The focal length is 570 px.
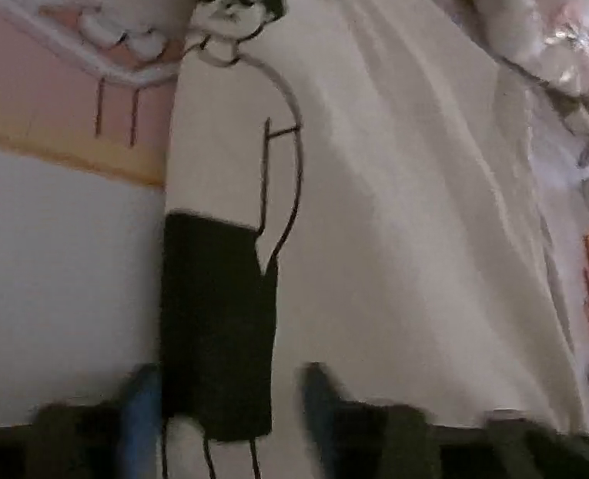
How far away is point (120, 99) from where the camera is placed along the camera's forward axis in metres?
0.196

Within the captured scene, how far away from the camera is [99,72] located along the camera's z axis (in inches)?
7.66

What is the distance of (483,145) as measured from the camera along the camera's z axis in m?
0.317

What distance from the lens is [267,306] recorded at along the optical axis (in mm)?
190

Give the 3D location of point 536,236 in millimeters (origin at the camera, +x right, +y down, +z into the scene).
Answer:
(140, -2, 313)

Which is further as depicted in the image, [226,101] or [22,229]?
[226,101]

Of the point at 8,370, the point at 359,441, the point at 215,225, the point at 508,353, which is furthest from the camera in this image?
the point at 508,353

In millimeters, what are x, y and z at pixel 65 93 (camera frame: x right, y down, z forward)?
(-78, -50, 182)

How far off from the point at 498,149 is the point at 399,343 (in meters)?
0.169

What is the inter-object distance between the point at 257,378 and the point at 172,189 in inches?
2.68

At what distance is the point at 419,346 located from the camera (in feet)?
0.713

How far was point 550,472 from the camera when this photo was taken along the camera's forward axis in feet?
0.265

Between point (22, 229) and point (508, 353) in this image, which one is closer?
point (22, 229)

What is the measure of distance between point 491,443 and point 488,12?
0.444 metres

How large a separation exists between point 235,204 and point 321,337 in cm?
5.5

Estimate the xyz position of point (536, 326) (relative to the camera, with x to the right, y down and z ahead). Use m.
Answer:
(0.123, 0.043, 0.272)

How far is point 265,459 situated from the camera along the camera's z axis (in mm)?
170

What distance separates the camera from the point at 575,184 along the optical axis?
0.470 meters

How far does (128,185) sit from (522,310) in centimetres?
19.8

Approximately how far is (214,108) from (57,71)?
5.9 cm

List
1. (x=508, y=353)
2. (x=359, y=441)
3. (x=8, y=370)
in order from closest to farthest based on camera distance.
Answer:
1. (x=359, y=441)
2. (x=8, y=370)
3. (x=508, y=353)

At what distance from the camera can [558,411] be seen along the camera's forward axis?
26.7 cm
